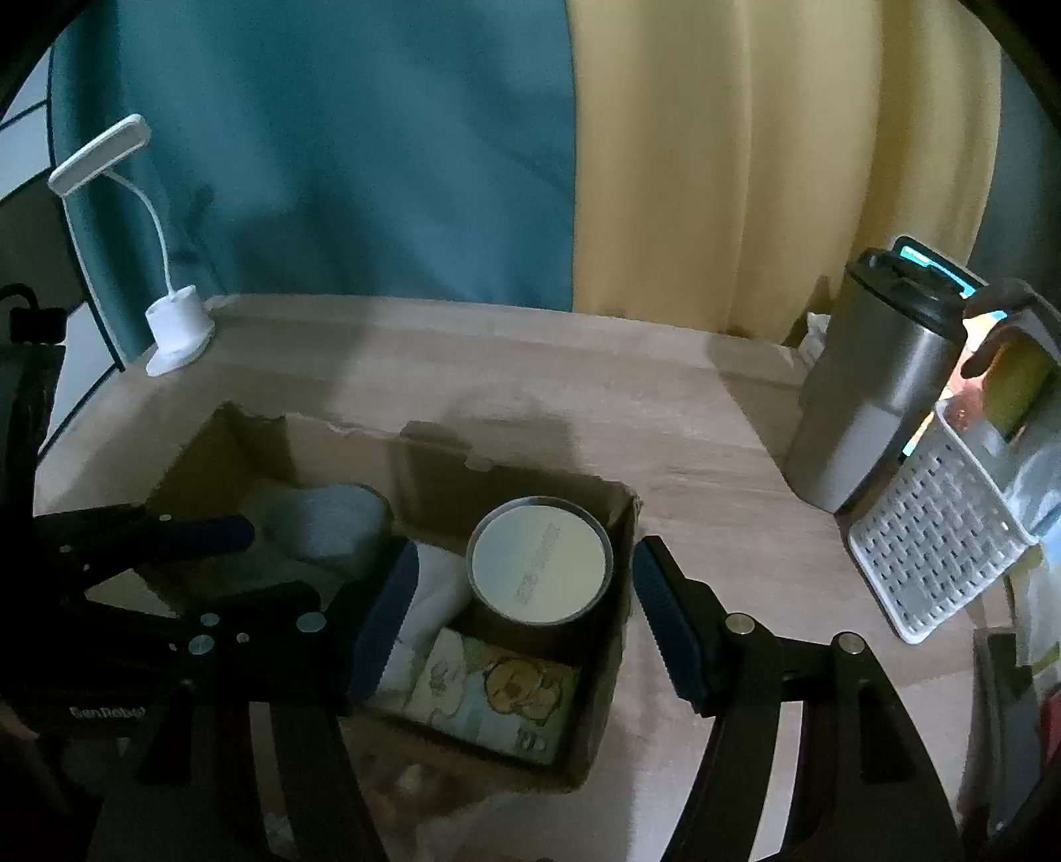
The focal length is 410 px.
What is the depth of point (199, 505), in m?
0.199
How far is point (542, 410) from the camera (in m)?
0.306
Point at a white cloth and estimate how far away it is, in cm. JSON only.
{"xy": [435, 601], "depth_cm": 16.7}
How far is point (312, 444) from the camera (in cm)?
20.6
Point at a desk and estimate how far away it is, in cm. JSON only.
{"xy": [465, 359], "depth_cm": 35.7}
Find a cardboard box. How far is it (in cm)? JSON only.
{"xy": [609, 670], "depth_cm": 11.2}
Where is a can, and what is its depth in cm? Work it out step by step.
Location: (539, 571)
Opposite edges: (466, 562), (612, 562)
Size in the image = 612 − 466 = 146 px
Actual size ≈ 5.4 cm
Depth = focal length × actual size / size in the image = 410 × 5.4 / 146 = 15.2 cm
